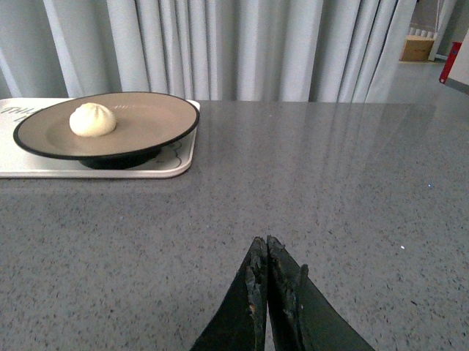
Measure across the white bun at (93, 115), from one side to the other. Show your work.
Physical span ≈ 4.9 cm
Opposite edges: (93, 102), (93, 137)
Apparent span = 137 - 102 = 35 px
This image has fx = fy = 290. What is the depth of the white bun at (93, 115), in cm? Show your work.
Distance = focal length × physical span / apparent span = 290 × 4.9 / 35 = 40.6 cm
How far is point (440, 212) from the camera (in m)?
0.317
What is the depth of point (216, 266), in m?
0.247
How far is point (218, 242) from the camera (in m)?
0.271
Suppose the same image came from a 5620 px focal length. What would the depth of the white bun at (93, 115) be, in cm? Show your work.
Distance = focal length × physical span / apparent span = 5620 × 4.9 / 35 = 786.8 cm
